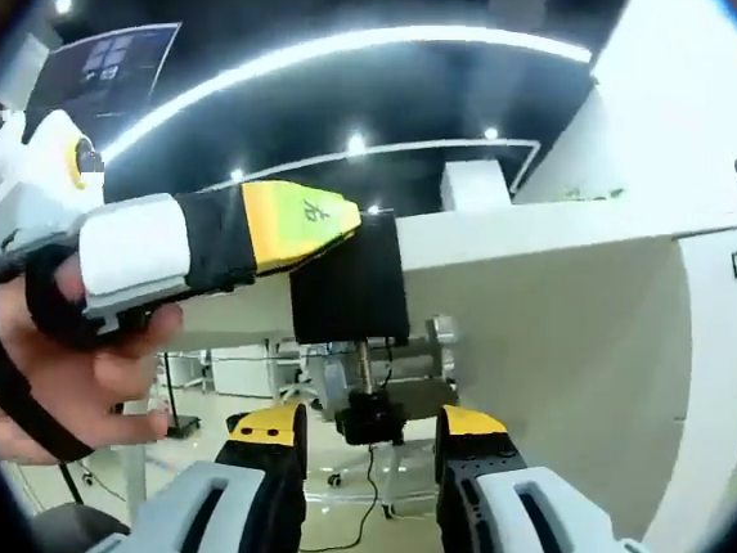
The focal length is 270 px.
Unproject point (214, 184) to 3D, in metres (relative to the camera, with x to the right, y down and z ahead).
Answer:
(-2.183, -1.290, 3.222)

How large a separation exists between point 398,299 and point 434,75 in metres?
2.94

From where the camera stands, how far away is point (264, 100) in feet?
7.11

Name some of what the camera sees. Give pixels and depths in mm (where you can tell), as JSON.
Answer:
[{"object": "clamp", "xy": [350, 278], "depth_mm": 112}, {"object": "shiny screw", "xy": [365, 365], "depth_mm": 110}, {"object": "white counter", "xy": [556, 314]}, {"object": "black knob", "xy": [373, 421], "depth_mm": 99}]

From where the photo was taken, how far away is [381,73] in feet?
6.86

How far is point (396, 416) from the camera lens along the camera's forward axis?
0.10 meters

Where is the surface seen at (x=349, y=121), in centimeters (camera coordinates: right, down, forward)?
(-22.5, -174.3, 269.3)

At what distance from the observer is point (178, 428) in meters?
1.20

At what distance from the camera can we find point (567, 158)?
250.9 centimetres

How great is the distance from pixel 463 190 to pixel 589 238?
3.54 metres

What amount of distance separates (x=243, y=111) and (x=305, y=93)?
2.218 feet

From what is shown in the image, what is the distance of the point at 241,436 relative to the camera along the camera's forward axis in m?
0.07

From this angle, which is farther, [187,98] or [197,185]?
[197,185]

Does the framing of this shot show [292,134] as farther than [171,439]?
Yes

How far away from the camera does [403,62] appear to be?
196.4 cm

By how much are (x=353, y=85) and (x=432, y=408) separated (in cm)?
274.1

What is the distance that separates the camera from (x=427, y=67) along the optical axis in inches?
79.80

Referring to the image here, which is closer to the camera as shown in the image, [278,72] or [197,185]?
[278,72]
